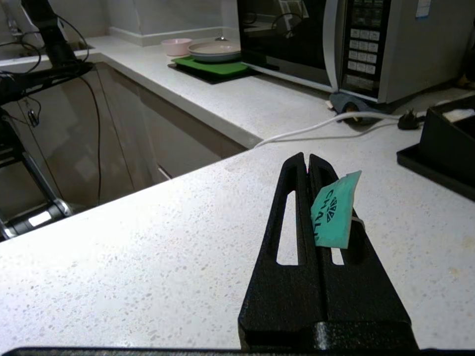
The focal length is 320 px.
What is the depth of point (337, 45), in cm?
63.1
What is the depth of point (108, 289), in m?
0.310
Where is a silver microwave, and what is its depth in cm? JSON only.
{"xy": [376, 50], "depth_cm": 58.7}
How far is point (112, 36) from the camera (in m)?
1.631
